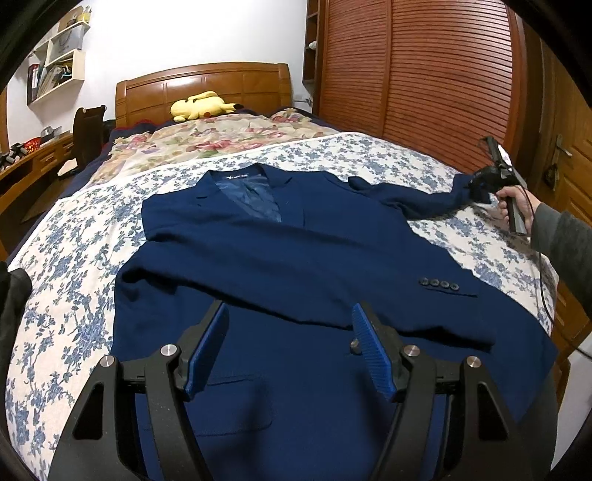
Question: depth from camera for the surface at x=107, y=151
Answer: 915 mm

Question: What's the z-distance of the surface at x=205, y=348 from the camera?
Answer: 78 mm

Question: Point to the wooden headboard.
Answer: x=204, y=89

